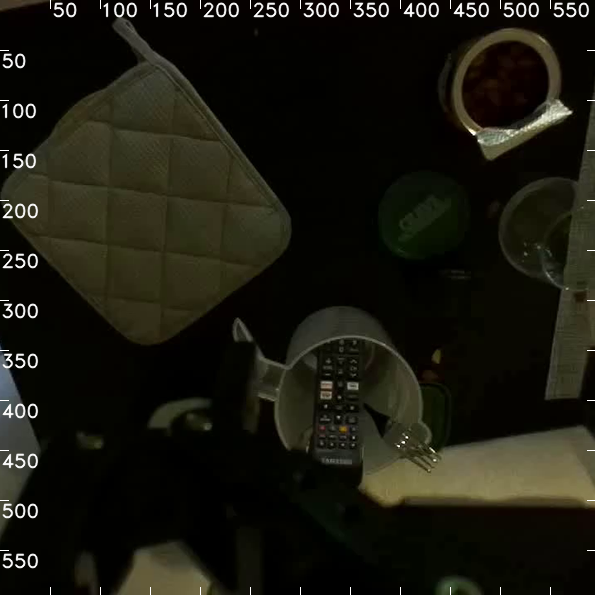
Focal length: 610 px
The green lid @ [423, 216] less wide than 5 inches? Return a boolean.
true
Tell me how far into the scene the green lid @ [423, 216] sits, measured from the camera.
22.7 inches
